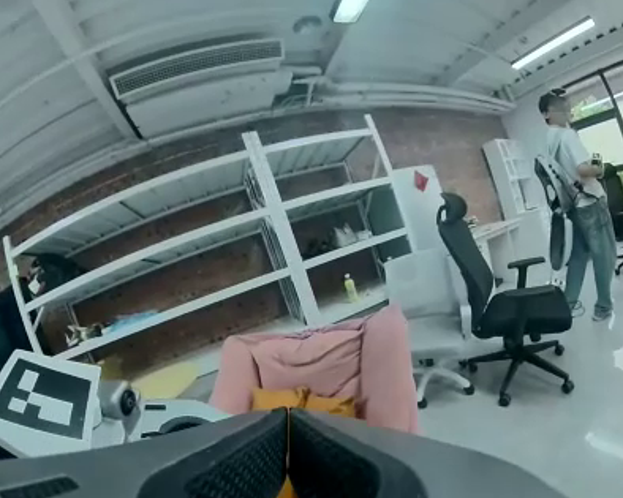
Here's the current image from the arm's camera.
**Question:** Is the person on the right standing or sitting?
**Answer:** The person on the right is standing.

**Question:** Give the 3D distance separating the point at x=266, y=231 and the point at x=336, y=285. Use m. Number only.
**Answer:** 0.8

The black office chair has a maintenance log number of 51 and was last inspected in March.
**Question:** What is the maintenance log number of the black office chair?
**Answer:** The black office chair's maintenance log number is 51.

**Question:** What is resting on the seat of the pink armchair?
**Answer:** Something orange-yellow and soft-looking is on the seat of the pink armchair.

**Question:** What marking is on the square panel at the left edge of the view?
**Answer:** It has a black square with a blocky white pattern inside, like a printed marker.

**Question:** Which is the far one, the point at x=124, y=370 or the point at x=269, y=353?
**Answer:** point at x=124, y=370

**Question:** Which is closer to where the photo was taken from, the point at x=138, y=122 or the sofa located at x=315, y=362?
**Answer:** sofa located at x=315, y=362

